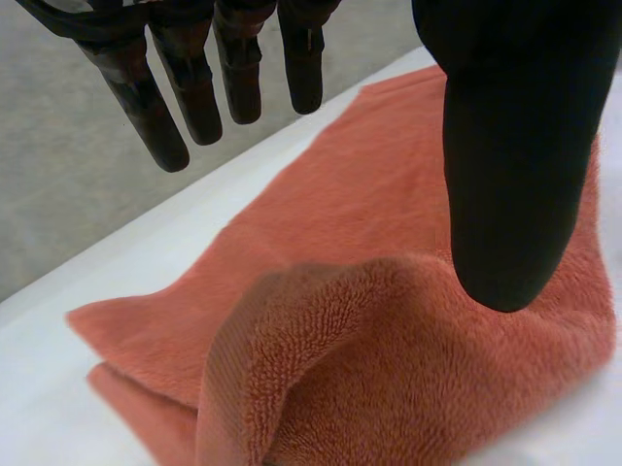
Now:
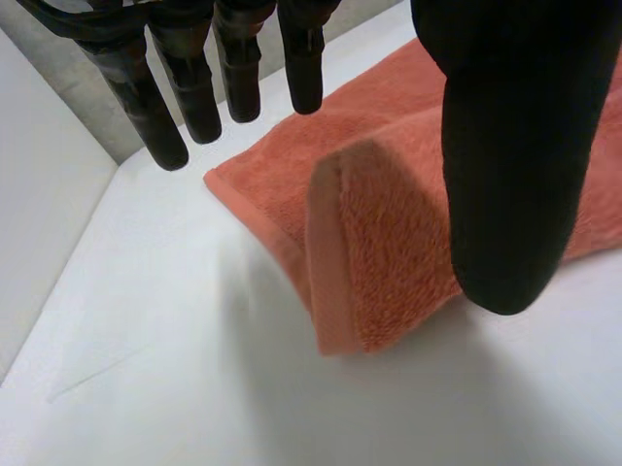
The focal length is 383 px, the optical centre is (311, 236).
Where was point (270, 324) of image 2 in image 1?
out of view
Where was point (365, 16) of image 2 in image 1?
[230, 155]
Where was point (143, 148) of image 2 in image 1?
[9, 296]
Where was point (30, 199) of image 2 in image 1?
out of view
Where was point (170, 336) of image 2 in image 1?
out of view
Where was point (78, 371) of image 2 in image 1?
out of view
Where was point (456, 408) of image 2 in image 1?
out of view
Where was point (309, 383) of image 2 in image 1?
out of view
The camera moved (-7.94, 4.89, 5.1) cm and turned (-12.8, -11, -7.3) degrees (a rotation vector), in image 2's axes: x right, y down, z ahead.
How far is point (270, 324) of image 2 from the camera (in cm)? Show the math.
Same point in image 1: out of view, so can't triangulate
Depth ≈ 19.4 cm
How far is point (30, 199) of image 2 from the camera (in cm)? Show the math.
Same point in image 1: out of view, so can't triangulate
Depth ≈ 42.2 cm
